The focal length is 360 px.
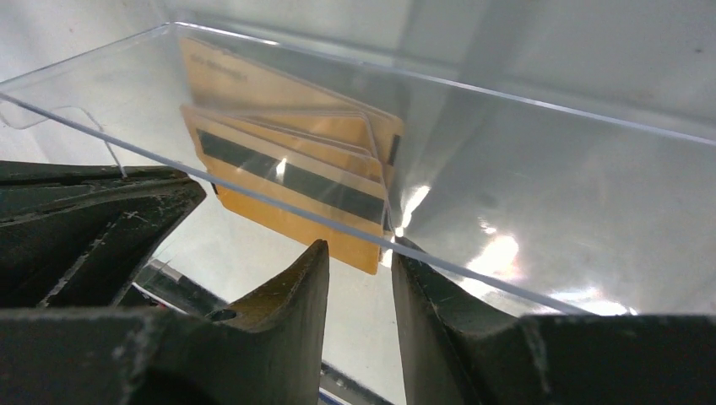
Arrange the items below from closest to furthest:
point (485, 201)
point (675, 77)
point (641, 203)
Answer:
point (675, 77) → point (641, 203) → point (485, 201)

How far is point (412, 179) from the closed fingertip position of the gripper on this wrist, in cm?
3.8

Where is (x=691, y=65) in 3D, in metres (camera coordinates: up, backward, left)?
(0.029, -0.075, -0.069)

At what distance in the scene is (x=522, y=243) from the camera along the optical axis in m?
0.126

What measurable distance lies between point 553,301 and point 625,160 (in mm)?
63

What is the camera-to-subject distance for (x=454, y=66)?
9.8 cm

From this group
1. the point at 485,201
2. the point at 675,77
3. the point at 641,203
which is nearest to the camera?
the point at 675,77

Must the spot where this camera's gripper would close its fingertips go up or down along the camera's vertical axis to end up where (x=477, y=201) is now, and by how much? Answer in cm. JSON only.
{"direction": "up", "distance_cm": 1.8}

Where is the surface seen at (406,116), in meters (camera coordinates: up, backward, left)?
(0.028, -0.114, -0.014)

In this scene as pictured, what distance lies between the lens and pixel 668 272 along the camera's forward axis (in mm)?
108

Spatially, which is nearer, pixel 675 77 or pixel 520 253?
pixel 675 77

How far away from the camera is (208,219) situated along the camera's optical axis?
9.03 inches

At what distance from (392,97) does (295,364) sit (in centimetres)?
8.0

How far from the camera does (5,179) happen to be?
4.43 inches

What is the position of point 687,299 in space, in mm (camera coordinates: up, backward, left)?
(-29, -111, -101)

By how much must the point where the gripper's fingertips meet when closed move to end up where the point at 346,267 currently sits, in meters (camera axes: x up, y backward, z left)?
(-0.016, -0.041, 0.007)

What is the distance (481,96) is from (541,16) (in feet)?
0.077

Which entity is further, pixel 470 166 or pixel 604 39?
pixel 470 166

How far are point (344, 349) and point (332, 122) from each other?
7.68 inches

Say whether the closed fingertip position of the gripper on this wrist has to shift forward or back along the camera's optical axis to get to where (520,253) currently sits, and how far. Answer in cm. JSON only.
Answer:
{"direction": "back", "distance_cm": 2.0}

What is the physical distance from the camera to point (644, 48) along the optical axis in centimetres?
7.7

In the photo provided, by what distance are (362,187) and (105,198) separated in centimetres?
9.0

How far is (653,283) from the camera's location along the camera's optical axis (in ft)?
0.370

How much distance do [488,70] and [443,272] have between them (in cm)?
9.0

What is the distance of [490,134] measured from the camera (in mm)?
105

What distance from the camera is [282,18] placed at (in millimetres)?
112

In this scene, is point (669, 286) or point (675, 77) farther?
point (669, 286)
